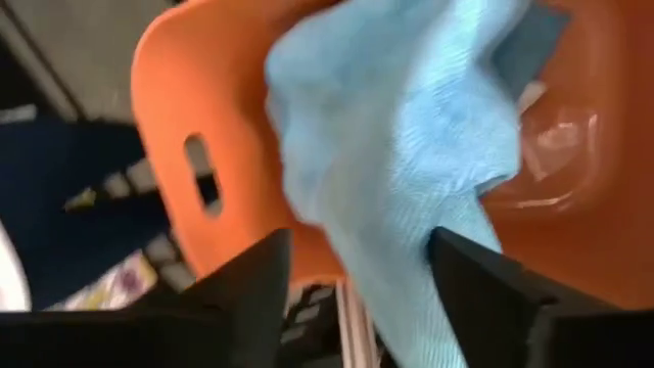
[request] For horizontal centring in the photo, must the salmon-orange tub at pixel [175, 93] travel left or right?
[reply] right
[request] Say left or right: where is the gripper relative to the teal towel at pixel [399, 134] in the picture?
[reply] left
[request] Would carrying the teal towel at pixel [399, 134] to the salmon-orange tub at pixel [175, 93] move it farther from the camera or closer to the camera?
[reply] farther
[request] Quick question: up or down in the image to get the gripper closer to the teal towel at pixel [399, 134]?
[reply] up
